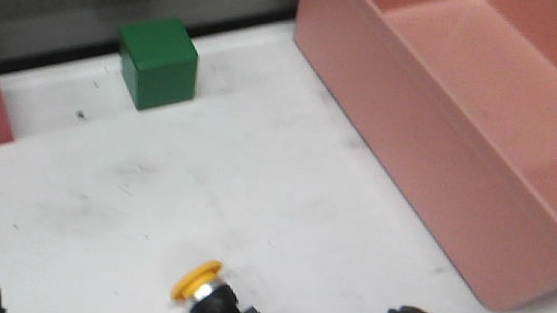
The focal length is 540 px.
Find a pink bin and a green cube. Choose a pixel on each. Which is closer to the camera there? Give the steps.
Pink bin: pixel (485, 89), depth: about 46.8 cm
Green cube: pixel (157, 49), depth: about 39.8 cm
Compare the depths: 39.8 < 46.8
Answer: green cube
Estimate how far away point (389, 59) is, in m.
0.36
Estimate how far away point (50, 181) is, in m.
0.38
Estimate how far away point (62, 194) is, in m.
0.38
